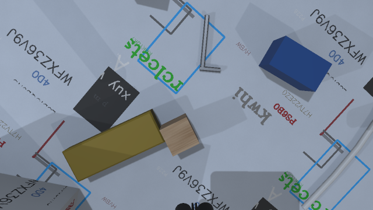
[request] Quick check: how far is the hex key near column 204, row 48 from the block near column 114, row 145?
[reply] 10.4 cm
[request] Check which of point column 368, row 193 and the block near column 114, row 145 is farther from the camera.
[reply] Point column 368, row 193
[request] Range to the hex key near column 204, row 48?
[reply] 20.2 cm
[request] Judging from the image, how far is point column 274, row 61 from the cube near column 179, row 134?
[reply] 8.9 cm
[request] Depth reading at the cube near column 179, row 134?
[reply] 18.9 cm
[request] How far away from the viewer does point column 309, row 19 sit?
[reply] 20.6 cm
